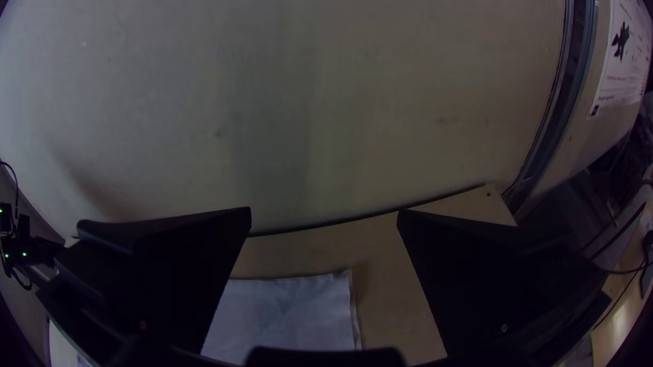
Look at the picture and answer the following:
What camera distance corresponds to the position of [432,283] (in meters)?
0.08

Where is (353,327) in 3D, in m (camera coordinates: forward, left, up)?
(0.250, -0.033, -0.181)

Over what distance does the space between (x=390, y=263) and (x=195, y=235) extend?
0.28 m

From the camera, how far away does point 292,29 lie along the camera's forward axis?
0.16 m

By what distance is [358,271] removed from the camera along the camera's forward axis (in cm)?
29.9

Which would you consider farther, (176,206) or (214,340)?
(176,206)

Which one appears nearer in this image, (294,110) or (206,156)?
(294,110)

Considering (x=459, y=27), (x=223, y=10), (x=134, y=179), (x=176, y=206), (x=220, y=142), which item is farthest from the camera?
(x=176, y=206)

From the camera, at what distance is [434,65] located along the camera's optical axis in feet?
0.65

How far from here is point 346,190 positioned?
0.32m

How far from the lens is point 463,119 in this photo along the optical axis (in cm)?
25.1

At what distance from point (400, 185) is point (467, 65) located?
191 millimetres

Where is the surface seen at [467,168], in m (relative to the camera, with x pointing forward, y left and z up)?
(0.324, -0.224, 0.017)

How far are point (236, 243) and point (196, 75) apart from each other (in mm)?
177

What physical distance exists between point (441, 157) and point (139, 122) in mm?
394

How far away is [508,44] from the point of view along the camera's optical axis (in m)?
0.17

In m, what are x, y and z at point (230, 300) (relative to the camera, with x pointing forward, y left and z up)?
(0.290, 0.136, -0.174)

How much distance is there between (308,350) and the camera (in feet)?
0.78

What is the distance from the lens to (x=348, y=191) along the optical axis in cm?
32.5

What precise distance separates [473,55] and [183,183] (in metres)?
0.40

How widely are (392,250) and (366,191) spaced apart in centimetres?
9.2

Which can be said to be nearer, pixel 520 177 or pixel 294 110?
pixel 294 110

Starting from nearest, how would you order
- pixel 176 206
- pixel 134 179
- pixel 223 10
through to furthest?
1. pixel 223 10
2. pixel 134 179
3. pixel 176 206
